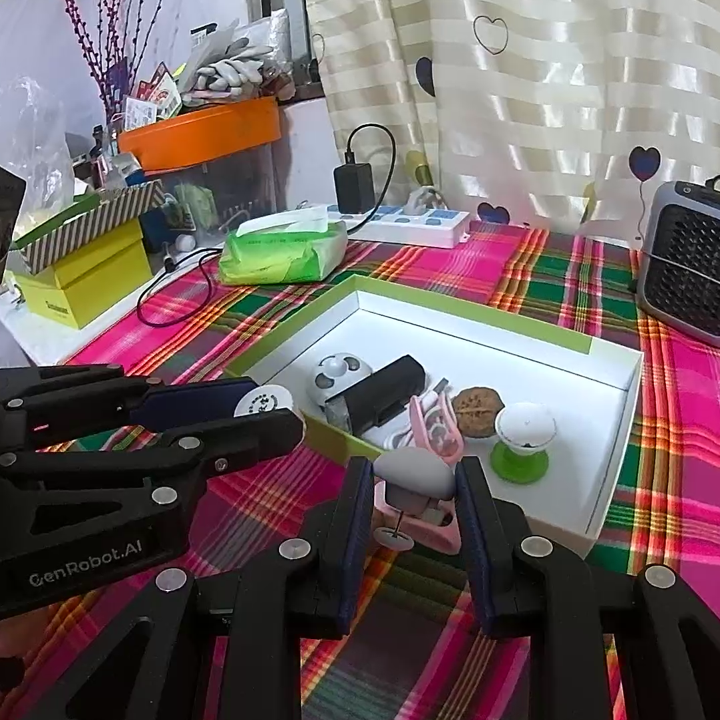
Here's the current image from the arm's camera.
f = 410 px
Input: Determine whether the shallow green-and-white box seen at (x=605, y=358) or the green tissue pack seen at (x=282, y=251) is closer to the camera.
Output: The shallow green-and-white box
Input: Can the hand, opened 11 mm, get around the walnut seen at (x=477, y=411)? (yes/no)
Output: No
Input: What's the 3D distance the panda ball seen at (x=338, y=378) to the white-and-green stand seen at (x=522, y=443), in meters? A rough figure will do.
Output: 0.13 m
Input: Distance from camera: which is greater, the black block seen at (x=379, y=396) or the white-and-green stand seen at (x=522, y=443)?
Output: The black block
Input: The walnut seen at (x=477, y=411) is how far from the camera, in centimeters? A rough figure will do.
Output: 23 cm
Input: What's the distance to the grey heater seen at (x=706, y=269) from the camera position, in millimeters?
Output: 272 mm
